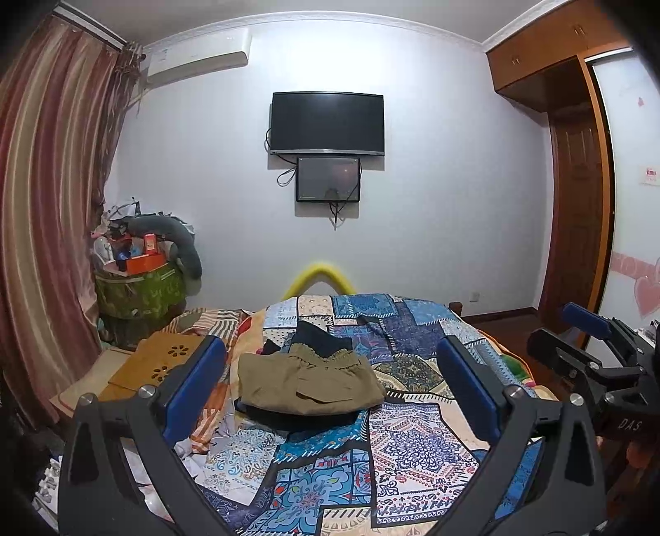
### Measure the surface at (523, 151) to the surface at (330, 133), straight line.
approximately 1.73 m

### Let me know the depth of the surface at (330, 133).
approximately 1.43 m

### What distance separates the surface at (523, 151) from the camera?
approximately 1.59 m

